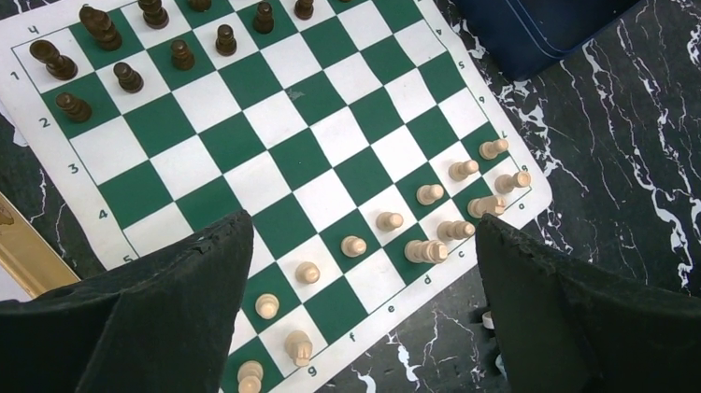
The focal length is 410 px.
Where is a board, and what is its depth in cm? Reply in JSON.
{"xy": [301, 132], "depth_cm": 31.7}
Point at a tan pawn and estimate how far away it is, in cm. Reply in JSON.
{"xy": [493, 147], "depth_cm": 34.5}
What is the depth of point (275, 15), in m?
0.329
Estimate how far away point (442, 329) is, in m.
0.323
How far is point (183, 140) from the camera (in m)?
0.293
